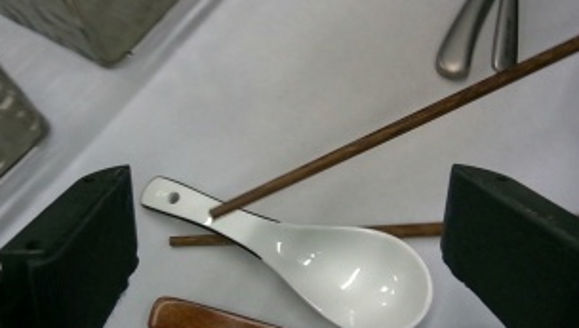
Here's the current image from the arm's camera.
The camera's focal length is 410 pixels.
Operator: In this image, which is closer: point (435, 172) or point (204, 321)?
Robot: Point (204, 321)
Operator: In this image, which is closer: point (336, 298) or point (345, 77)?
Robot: Point (336, 298)
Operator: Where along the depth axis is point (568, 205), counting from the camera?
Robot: 204 millimetres
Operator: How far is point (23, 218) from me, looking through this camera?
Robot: 192 millimetres
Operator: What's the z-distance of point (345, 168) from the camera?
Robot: 210 millimetres
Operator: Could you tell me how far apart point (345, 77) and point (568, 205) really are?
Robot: 125 millimetres
